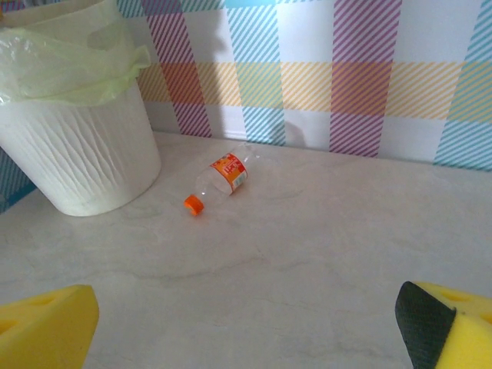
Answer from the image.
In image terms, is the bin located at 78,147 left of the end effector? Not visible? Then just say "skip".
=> Yes
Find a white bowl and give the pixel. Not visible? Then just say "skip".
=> skip
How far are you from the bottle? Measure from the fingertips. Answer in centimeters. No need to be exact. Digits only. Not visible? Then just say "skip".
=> 40
